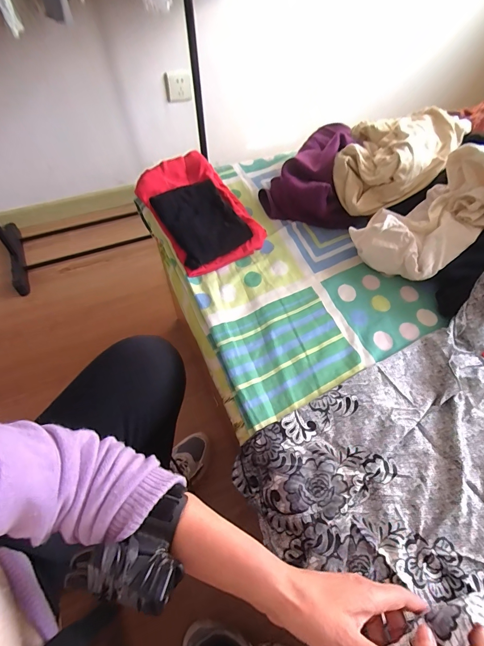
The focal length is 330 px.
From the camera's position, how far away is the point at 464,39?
167.3 cm

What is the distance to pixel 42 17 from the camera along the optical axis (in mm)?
820

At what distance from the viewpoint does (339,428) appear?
0.439 m

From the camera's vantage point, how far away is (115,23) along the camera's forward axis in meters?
0.874

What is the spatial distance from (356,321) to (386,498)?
0.278m

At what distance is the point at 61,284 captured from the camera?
1.250 metres

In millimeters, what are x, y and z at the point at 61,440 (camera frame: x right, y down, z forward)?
(-164, 108, 308)

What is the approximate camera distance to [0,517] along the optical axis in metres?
0.243

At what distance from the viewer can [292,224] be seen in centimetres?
69.9

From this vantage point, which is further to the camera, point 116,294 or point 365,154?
point 116,294

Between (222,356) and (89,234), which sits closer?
(222,356)

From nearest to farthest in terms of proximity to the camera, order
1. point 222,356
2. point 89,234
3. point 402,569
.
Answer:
point 402,569, point 222,356, point 89,234

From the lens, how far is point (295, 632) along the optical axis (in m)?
0.248

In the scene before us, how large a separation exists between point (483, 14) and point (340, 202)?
1841 mm

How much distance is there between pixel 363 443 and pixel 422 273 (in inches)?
12.54

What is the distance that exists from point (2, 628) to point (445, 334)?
0.617 m

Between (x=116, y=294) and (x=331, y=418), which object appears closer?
(x=331, y=418)

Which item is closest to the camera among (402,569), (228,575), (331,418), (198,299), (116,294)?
(228,575)

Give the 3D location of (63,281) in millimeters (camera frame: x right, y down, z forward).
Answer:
(-645, -148, 1257)

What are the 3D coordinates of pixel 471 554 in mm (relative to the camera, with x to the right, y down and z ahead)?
(265, 267, 351)

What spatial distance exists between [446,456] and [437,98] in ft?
7.564

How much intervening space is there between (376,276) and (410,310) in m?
0.093

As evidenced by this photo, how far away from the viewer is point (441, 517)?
0.373 m
